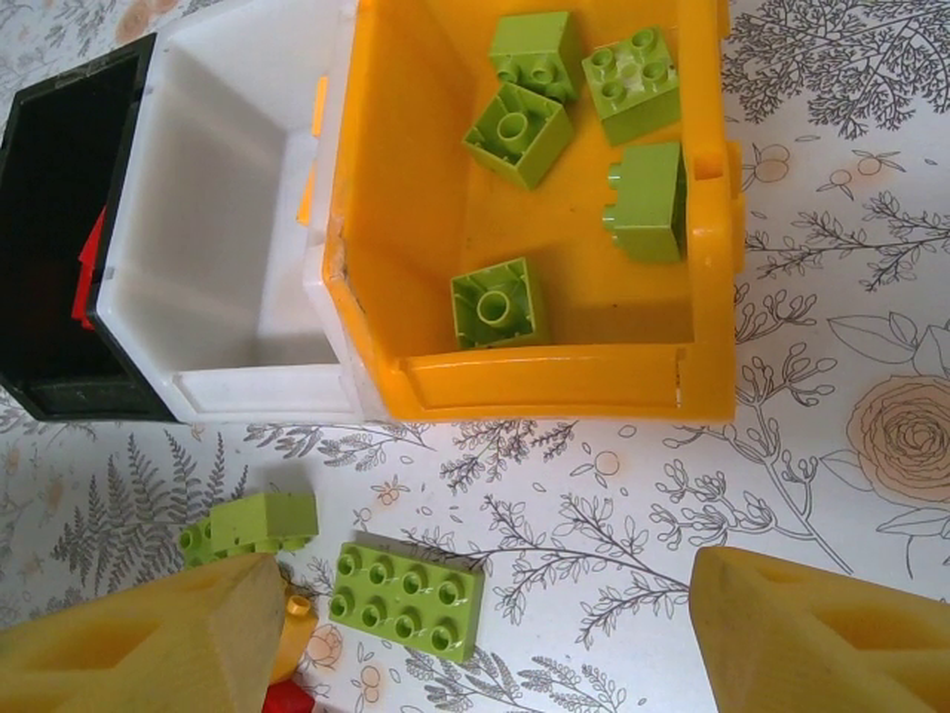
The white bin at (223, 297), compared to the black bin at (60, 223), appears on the right side in the image.
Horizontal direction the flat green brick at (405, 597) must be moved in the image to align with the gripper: right.
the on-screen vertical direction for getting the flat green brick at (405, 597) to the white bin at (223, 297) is up
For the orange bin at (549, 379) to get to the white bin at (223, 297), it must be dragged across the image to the left.
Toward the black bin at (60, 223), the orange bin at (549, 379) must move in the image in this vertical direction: up.
